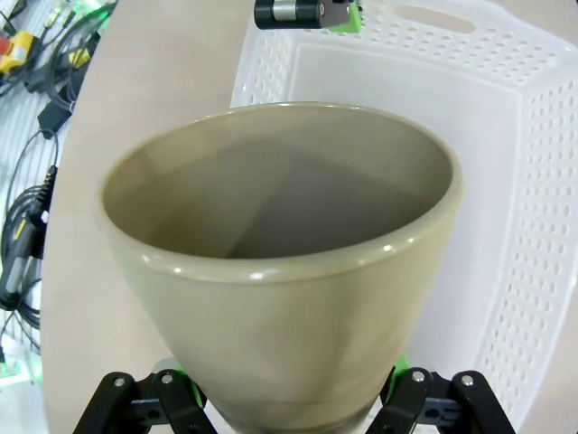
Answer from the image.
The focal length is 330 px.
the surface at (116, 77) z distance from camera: 27.6 cm
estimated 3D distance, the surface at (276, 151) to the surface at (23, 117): 64.9 cm
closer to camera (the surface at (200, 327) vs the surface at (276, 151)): the surface at (200, 327)
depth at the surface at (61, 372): 26.2 cm
